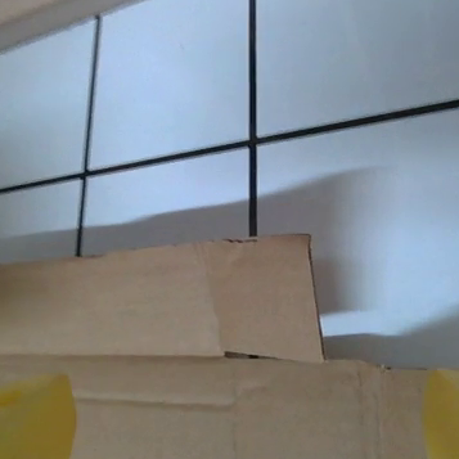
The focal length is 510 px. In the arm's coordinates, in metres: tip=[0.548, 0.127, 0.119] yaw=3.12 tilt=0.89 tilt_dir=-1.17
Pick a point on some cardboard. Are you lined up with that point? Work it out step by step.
Cardboard: pixel (238, 296)
Going straight down, the gripper lands at: (379, 388)
Offset right in the image ≈ -0.053 m
Offset up in the image ≈ 0.036 m
Image right, in the arm's axes = (cos(yaw), sin(yaw)) = (cos(3.12), sin(3.12)) = (-1.000, 0.022)
Image up, in the arm's axes = (-sin(yaw), cos(yaw)) = (-0.022, -1.000)
Move = offset right · image right + offset up · image up = -0.053 · (-1.000, 0.022) + 0.036 · (-0.022, -1.000) = (0.052, -0.037) m
Target = tip + move = (0.548, 0.127) + (0.052, -0.037) = (0.600, 0.090) m
Length of the move = √(0.052² + (-0.037)²) = 0.064 m
Lined up (within 0.02 m)? 0.064 ≥ 0.02, so no
